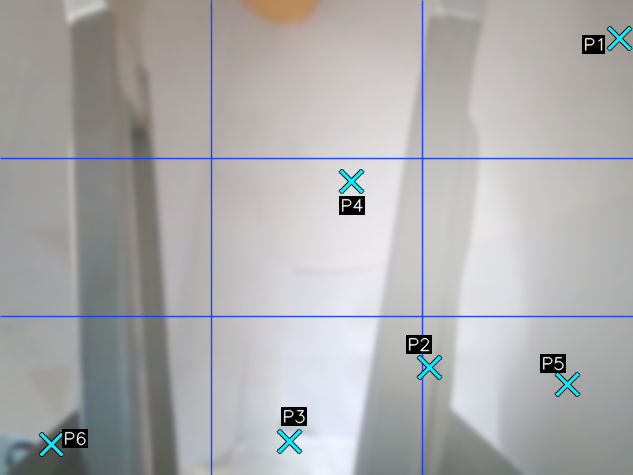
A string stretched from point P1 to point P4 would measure 104 mm.
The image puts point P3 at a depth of 288 mm.
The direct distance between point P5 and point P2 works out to 139 mm.
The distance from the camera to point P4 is 245 mm.
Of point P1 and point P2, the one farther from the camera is point P1.
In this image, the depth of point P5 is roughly 199 mm.
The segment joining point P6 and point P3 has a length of 221 mm.
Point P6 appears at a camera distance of 79 mm.
